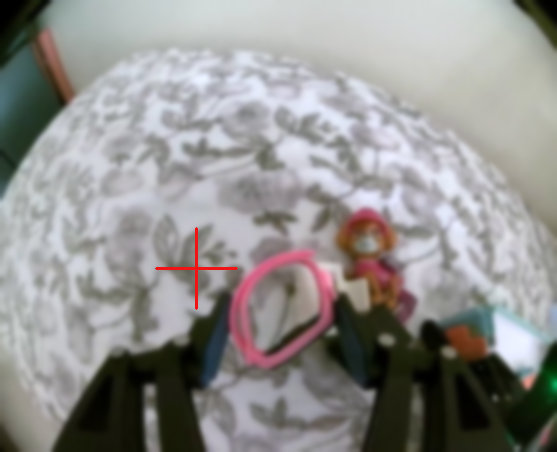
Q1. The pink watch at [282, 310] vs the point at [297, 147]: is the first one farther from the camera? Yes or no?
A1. No

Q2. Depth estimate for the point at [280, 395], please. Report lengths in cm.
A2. Approx. 13.3 cm

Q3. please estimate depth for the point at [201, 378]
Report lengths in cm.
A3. Approx. 5.9 cm

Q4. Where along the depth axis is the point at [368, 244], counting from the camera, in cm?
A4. Approx. 15.3 cm

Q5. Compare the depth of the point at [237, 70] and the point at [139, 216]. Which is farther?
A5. The point at [237, 70]

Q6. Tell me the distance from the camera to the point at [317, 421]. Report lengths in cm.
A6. Approx. 12.3 cm

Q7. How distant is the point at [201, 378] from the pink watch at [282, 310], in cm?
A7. Approx. 10.7 cm

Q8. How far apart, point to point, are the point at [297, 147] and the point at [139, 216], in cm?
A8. Approx. 17.2 cm

